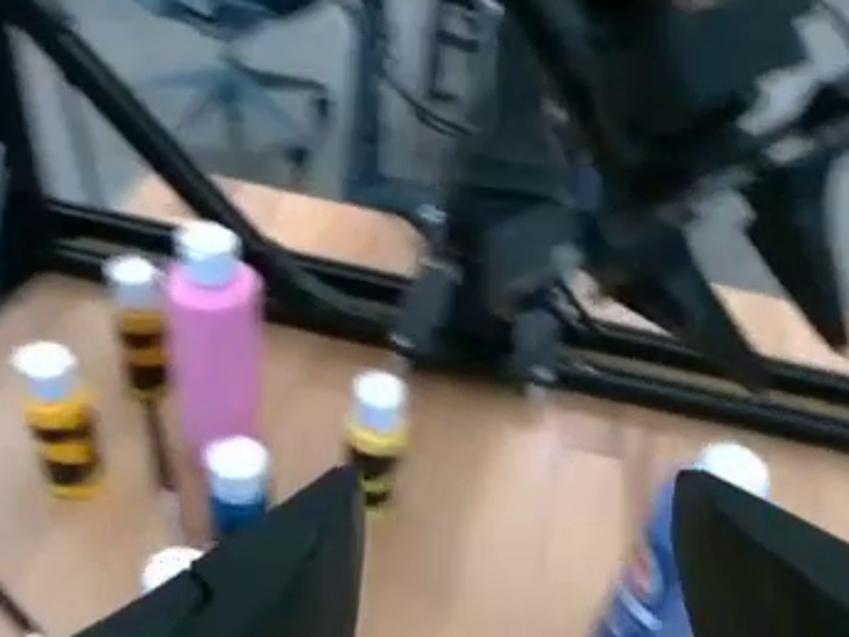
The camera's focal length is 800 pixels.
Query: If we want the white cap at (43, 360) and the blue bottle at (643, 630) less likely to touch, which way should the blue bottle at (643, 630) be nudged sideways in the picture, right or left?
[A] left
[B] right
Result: B
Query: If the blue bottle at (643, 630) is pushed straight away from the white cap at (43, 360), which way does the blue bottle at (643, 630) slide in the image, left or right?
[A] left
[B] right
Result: B
